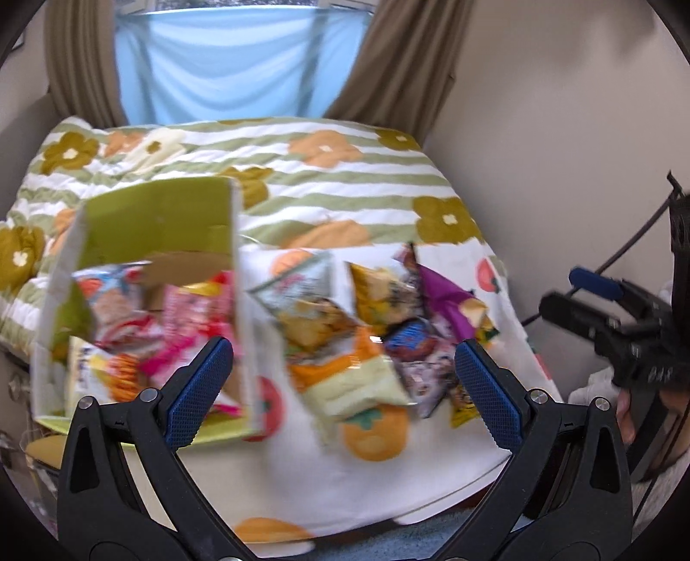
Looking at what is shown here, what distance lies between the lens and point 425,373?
27.1cm

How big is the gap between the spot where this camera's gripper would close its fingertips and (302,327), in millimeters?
157

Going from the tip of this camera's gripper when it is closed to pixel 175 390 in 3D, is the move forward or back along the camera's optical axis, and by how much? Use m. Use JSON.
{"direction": "back", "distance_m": 0.064}

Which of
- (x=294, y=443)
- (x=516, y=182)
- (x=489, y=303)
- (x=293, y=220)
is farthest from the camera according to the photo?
(x=516, y=182)

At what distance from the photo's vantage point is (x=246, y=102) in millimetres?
1177

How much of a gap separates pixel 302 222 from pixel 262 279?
0.354 meters

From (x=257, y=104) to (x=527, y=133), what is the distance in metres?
1.305

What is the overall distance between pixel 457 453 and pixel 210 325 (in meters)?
0.351

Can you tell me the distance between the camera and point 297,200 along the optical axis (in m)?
0.762

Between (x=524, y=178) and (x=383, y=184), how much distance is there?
0.538m

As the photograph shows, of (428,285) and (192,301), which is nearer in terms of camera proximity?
(192,301)

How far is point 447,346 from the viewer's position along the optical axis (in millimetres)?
303

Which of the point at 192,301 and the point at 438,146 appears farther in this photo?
the point at 438,146

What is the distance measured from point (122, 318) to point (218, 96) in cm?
135.6

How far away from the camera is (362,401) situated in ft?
0.795

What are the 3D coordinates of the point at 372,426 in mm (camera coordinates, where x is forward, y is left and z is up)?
(279, -35, -196)

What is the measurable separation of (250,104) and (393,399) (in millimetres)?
1490

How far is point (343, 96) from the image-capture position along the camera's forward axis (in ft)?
3.679

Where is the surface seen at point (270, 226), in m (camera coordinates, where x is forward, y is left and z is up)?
(0.658, 0.189, 0.097)

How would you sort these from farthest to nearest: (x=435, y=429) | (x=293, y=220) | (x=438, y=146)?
(x=438, y=146)
(x=293, y=220)
(x=435, y=429)

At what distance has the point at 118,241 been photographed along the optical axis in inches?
11.53

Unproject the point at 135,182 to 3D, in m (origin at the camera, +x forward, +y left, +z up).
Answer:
(0.688, 0.733, 0.288)

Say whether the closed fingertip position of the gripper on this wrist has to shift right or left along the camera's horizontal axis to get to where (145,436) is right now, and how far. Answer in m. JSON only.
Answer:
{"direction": "left", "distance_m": 0.052}

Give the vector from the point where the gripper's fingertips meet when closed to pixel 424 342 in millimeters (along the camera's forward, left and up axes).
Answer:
(167, -95, -58)

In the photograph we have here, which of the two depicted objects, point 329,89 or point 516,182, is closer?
point 516,182

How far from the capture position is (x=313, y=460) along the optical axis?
0.790 ft

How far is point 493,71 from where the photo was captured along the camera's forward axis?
0.774 meters
